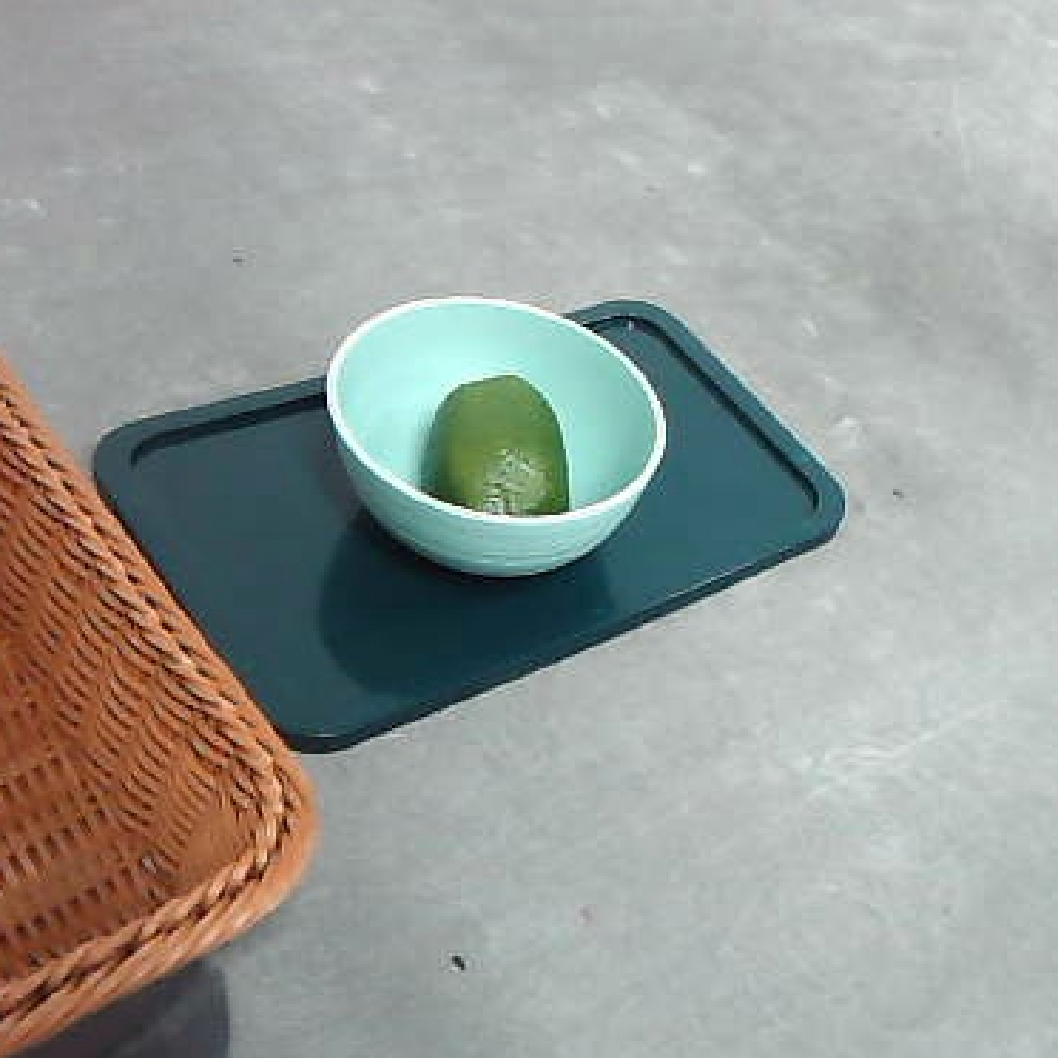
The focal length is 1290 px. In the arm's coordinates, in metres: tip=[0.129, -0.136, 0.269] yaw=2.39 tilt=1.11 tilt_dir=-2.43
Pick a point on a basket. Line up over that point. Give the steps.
Basket: at (35, 820)
Going straight down, the gripper lands: below the image
Error right in the image: about -0.153 m
Error up in the image: about 0.164 m
Image right, in the arm's axes = (cos(yaw), sin(yaw)) = (cos(2.39), sin(2.39)) = (-0.731, 0.683)
Image up, in the arm's axes = (-sin(yaw), cos(yaw)) = (-0.683, -0.731)
Move = error right * image right + error up * image up = -0.153 * (-0.731, 0.683) + 0.164 * (-0.683, -0.731) = (0.000, -0.224) m
Target = tip + move = (0.129, -0.136) + (0.000, -0.224) = (0.129, -0.360) m
Distance to move = sqrt(0.000^2 + (-0.224)^2) = 0.224 m
Lined up already (within 0.02 m)? 0.224 >= 0.02, so no
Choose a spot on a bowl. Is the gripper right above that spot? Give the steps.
Bowl: at (391, 362)
Going straight down, the gripper lands: below the image
Error right in the image: about -0.082 m
Error up in the image: about 0.345 m
Image right, in the arm's axes = (cos(yaw), sin(yaw)) = (cos(2.39), sin(2.39)) = (-0.731, 0.683)
Image up, in the arm's axes = (-sin(yaw), cos(yaw)) = (-0.683, -0.731)
Move = error right * image right + error up * image up = -0.082 * (-0.731, 0.683) + 0.345 * (-0.683, -0.731) = (-0.176, -0.308) m
Target = tip + move = (0.129, -0.136) + (-0.176, -0.308) = (-0.047, -0.444) m
Distance to move = sqrt((-0.176)^2 + (-0.308)^2) = 0.355 m
Lined up (within 0.02 m)? 0.355 >= 0.02, so no
